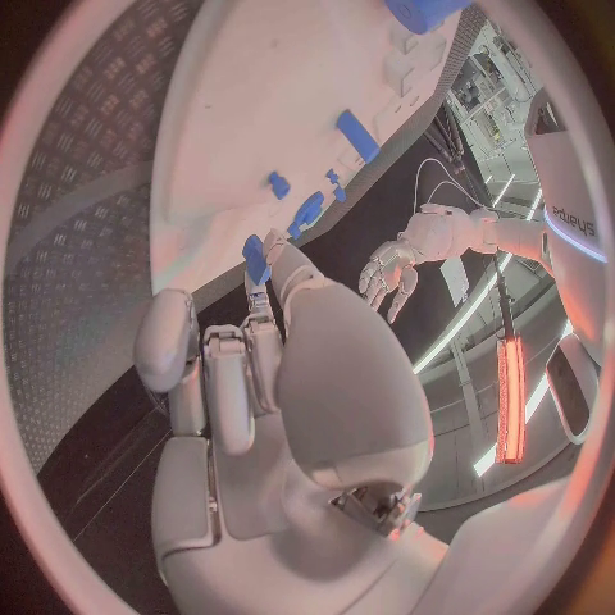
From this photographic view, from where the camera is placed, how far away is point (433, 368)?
7.302 ft

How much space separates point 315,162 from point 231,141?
0.344 feet

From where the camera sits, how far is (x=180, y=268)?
5.09 inches

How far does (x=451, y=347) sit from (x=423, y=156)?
103.52 inches

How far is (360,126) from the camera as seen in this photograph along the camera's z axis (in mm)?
102

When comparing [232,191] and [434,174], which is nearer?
[232,191]

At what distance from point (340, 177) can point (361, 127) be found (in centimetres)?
19.1

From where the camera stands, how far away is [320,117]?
0.091 metres

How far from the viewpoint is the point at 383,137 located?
0.235m

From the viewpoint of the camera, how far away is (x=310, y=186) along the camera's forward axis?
222 millimetres

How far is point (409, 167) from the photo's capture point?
62.4cm

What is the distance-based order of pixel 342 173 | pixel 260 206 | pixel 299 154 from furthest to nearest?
pixel 342 173, pixel 260 206, pixel 299 154

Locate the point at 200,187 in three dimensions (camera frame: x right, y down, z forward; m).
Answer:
(-0.052, -0.049, 0.071)

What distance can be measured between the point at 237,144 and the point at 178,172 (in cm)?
3.1

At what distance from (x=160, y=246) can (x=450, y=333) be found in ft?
9.615

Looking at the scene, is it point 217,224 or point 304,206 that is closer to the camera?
point 217,224

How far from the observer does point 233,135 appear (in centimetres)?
6.2

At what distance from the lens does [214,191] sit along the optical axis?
0.081m

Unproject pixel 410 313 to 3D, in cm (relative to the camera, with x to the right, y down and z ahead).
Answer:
(76.5, 3.6, 107.9)

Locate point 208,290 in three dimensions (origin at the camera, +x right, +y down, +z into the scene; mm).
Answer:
(-133, -19, 224)

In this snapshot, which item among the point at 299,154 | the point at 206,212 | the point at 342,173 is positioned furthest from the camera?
the point at 342,173

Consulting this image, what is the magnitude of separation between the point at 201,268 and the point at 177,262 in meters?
0.042

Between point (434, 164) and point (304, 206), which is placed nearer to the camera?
point (304, 206)
